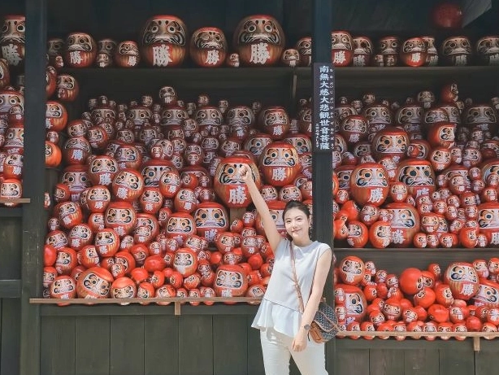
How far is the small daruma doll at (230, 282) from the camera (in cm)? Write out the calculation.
Endpoints: (213, 281), (247, 281)
Physical size ≈ 23.9 cm
Size in the image = 247 - 213 = 34 px
Focal length ≈ 510 px
Depth = focal length × physical size / size in the image = 510 × 23.9 / 34 = 358.5 cm
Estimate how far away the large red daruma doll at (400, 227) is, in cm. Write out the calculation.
Endpoints: (402, 202), (402, 247)
Physical size ≈ 33.8 cm
Size in the image = 247 - 202 = 45 px
Depth = focal length × physical size / size in the image = 510 × 33.8 / 45 = 383.1 cm
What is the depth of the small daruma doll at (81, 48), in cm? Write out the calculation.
Endpoints: (81, 32), (81, 67)
Physical size ≈ 29.5 cm
Size in the image = 67 - 32 = 35 px
Depth = focal length × physical size / size in the image = 510 × 29.5 / 35 = 429.9 cm
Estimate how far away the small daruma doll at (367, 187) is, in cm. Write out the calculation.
Endpoints: (370, 162), (370, 205)
Physical size ≈ 32.9 cm
Size in the image = 205 - 162 = 43 px
Depth = focal length × physical size / size in the image = 510 × 32.9 / 43 = 390.2 cm
